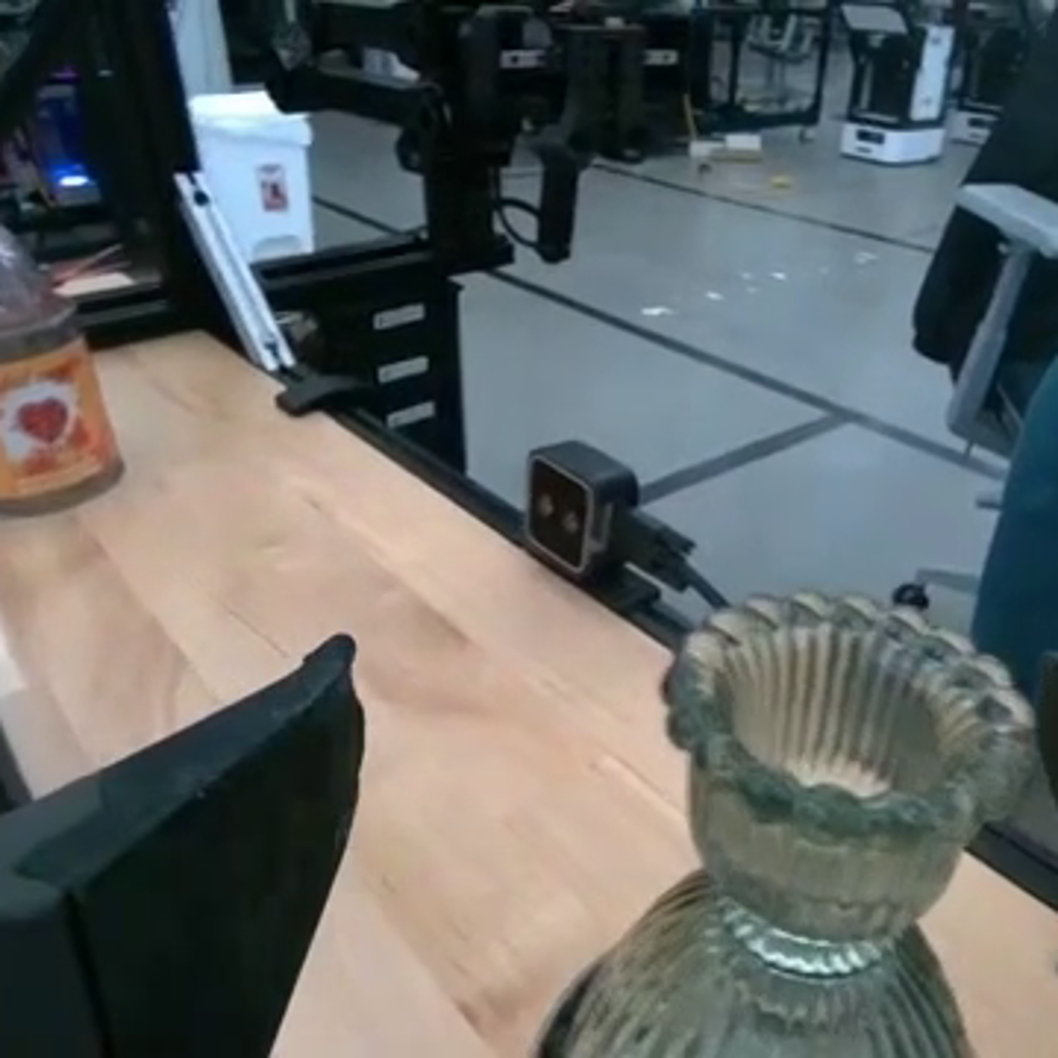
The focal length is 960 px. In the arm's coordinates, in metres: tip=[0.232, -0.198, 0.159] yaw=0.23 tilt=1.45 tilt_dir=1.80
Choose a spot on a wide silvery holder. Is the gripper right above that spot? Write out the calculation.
Wide silvery holder: pixel (847, 721)
Spot straight below the gripper: (713, 704)
Error right in the picture ≈ 0.016 m
Error up in the picture ≈ 0.003 m
Picture right, in the arm's axes = (cos(yaw), sin(yaw)) = (cos(0.23), sin(0.23)) = (0.974, 0.228)
Picture up, in the arm's axes = (-sin(yaw), cos(yaw)) = (-0.228, 0.974)
Move = error right × picture right + error up × picture up = 0.016 × (0.974, 0.228) + 0.003 × (-0.228, 0.974) = (0.015, 0.007) m
Goal = tip + move = (0.232, -0.198) + (0.015, 0.007) = (0.247, -0.191) m
Length of the move = √(0.015² + 0.007²) = 0.017 m
Lined up (within 0.02 m)? 0.017 < 0.02, so yes
